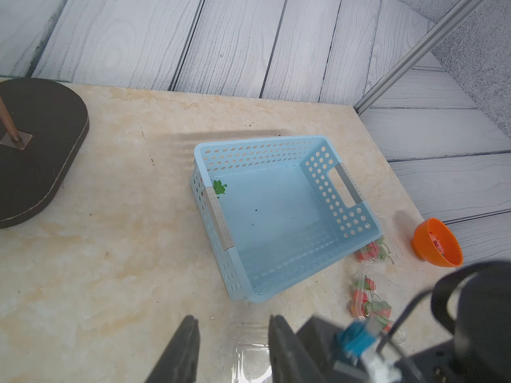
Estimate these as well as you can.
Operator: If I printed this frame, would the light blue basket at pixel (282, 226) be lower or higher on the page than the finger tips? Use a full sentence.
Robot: In the frame, the light blue basket at pixel (282, 226) appears higher than the finger tips.
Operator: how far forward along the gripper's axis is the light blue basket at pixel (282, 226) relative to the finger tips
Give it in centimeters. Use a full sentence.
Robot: The gripper's remaining advance to be level with the light blue basket at pixel (282, 226) is 26.8 cm.
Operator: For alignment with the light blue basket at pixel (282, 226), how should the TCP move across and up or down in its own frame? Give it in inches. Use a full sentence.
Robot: In the tool frame, pointing the fingers straight at the light blue basket at pixel (282, 226) calls for a shift of 4.1 in right and 5.6 in down.
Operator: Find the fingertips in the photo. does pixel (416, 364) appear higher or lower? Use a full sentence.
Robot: In the photo, pixel (416, 364) appears lower than the fingertips.
